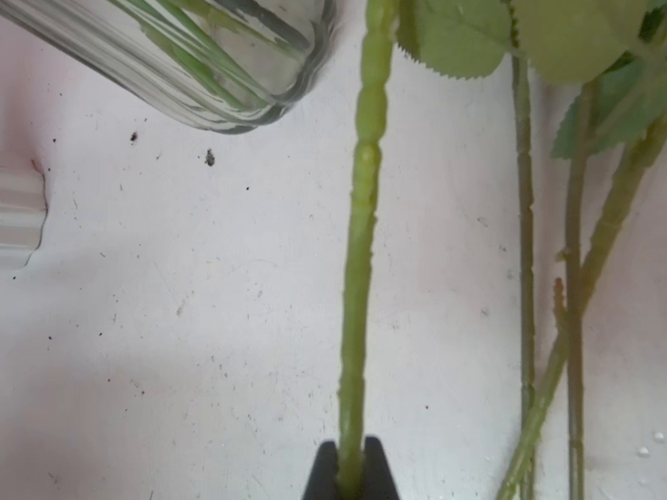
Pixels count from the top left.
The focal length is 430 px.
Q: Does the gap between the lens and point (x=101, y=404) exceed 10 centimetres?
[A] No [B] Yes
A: B
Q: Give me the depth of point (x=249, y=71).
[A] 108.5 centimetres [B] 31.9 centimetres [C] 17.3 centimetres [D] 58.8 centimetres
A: C
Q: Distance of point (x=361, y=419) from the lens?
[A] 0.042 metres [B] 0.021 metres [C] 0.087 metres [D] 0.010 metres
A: C
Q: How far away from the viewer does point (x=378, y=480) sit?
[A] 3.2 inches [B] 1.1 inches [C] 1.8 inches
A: A
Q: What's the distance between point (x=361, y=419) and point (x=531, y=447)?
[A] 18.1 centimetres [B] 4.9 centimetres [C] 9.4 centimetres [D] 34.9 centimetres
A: C
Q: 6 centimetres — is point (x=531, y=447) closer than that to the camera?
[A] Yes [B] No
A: B
